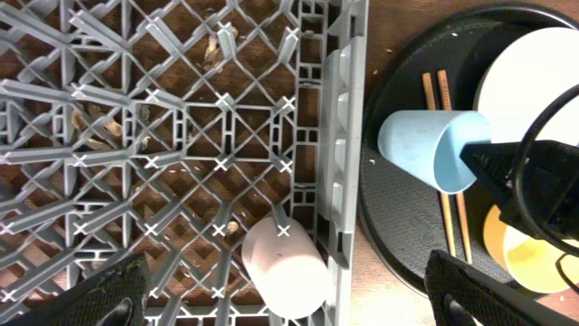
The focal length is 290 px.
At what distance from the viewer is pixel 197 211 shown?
1.066 feet

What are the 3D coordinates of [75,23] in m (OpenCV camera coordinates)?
(-0.162, -0.106, 0.219)

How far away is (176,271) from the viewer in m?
0.326

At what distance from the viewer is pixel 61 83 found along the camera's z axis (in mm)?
290

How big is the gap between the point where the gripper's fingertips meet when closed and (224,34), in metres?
0.204

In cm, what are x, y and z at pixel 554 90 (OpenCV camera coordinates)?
(32.8, -9.1, 36.1)

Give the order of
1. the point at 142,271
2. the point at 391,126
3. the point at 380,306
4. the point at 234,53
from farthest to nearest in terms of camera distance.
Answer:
the point at 380,306, the point at 391,126, the point at 234,53, the point at 142,271

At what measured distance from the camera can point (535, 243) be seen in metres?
0.377

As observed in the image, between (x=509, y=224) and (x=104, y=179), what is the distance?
0.370 metres

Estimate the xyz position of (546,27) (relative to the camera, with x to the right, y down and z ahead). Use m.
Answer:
(0.304, -0.161, 0.345)

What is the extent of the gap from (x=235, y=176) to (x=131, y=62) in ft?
0.516

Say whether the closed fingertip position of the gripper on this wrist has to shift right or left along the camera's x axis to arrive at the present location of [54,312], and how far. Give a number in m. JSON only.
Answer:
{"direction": "left", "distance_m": 0.047}

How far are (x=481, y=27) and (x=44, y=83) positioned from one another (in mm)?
479

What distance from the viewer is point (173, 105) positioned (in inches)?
10.67

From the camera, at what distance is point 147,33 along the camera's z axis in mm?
299

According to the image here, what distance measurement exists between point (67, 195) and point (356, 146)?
0.289 m

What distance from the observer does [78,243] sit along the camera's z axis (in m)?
0.306

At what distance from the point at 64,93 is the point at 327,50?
265 millimetres

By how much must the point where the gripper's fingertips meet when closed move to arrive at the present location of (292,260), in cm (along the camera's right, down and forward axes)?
(0.3, 4.4, 14.0)

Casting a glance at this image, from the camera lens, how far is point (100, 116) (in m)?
0.299

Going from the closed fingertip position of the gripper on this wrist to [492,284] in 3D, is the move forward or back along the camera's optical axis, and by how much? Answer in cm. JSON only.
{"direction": "back", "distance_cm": 2.7}

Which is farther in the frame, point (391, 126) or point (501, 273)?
point (501, 273)

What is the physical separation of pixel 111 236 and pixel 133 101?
0.475 ft

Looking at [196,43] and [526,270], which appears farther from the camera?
[526,270]

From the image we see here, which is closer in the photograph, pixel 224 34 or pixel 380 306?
pixel 224 34

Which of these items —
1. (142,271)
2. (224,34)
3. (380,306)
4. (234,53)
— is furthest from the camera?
(380,306)

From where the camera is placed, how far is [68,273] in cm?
30.0
